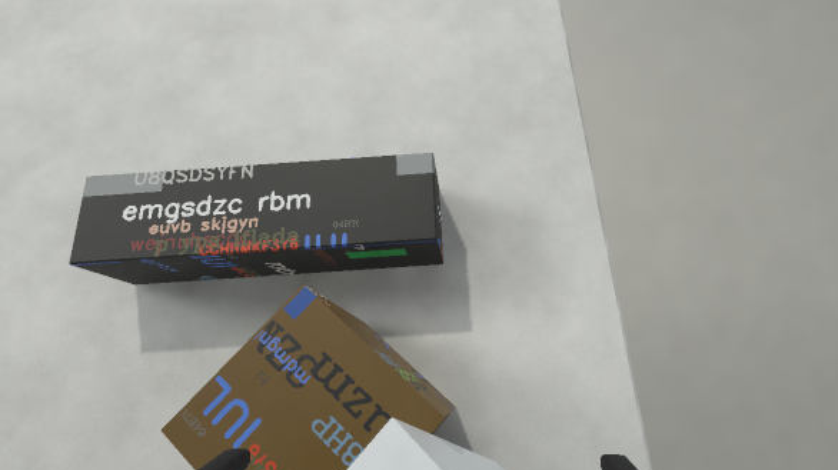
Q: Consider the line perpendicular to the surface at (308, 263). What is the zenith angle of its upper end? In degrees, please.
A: 90 deg
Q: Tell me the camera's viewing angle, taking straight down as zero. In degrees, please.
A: 19 deg
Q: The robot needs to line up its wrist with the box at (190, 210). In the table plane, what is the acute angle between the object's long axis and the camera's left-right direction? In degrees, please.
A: 2 deg
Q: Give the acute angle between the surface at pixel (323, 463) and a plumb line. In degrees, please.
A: 90 deg
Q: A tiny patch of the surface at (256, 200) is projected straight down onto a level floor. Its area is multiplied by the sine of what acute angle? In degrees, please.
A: 90 deg
